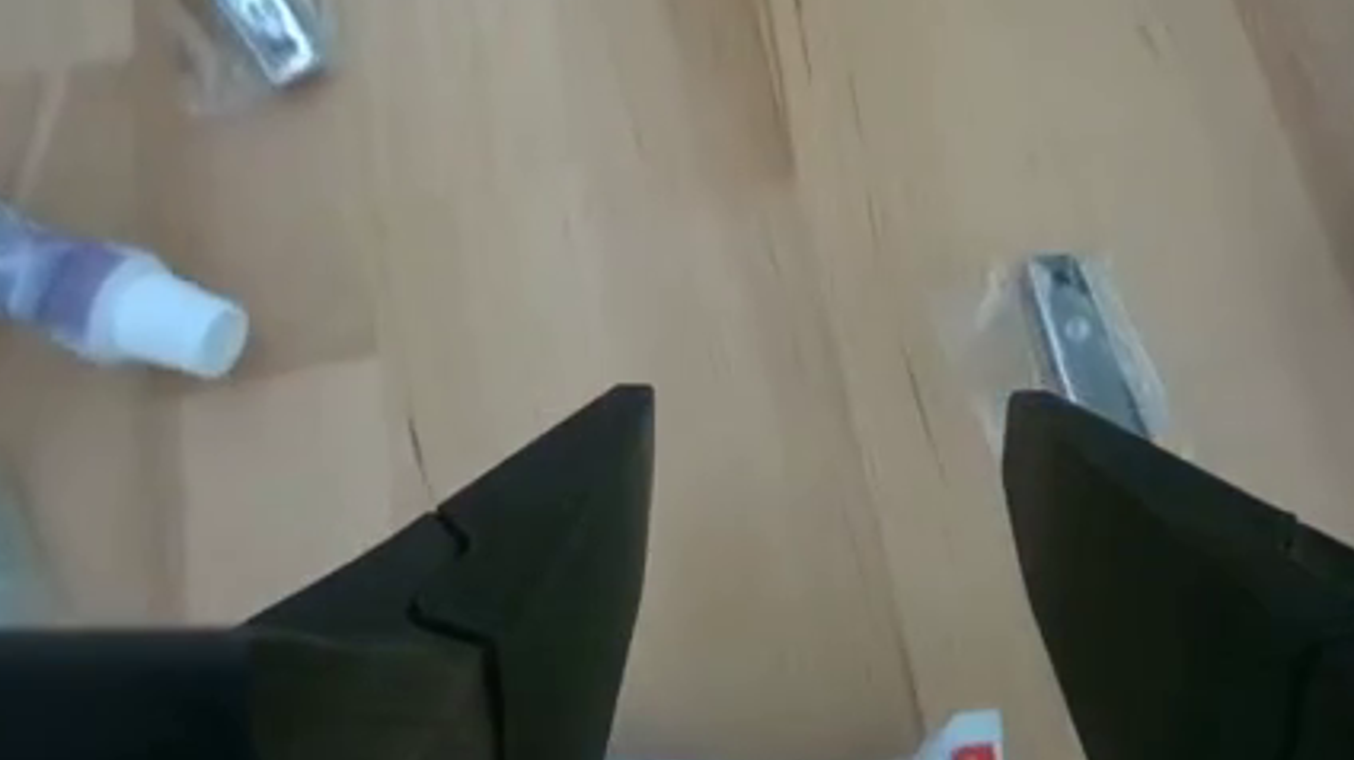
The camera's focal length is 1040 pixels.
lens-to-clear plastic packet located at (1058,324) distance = 21.1 cm
